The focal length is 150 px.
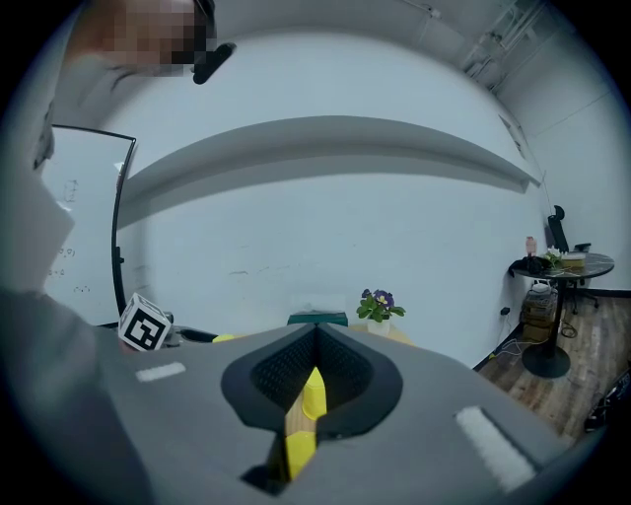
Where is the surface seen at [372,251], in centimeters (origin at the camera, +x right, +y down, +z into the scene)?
(20.9, 0.2, 56.0)

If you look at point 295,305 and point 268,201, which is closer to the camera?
point 295,305

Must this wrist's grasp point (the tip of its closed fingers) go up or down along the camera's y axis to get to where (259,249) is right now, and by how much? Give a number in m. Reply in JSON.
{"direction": "up", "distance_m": 0.059}

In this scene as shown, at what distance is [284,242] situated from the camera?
54.3cm

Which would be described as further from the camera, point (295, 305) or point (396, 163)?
point (396, 163)

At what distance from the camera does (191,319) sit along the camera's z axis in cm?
49.9

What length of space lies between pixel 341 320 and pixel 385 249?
0.347 m

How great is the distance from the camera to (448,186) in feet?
1.994

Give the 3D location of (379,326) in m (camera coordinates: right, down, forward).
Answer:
(0.173, 0.219, 0.381)

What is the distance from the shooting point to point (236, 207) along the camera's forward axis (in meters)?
0.540

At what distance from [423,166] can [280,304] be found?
0.927 metres

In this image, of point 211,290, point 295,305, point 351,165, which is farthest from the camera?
point 351,165

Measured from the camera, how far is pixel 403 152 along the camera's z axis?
1.968 feet

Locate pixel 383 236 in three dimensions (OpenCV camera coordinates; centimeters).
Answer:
(25.8, -5.8, 56.6)

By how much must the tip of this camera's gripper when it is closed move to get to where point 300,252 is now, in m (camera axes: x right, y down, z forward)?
(-0.060, -0.044, 0.438)

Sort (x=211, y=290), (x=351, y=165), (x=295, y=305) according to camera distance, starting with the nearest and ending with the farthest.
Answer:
(x=295, y=305)
(x=211, y=290)
(x=351, y=165)

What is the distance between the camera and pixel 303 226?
1.806 feet

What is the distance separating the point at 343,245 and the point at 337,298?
0.224 m

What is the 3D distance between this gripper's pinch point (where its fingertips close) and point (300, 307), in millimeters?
310

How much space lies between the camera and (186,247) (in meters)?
0.517

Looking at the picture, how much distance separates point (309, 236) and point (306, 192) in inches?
6.84

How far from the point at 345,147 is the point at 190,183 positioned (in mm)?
732

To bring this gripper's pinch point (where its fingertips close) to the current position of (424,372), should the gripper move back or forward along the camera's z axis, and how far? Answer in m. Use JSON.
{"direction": "back", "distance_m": 0.063}

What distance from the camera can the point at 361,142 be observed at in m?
0.568

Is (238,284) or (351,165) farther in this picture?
(351,165)

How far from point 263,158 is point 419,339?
1.073 m

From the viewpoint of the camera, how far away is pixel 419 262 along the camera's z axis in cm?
57.0
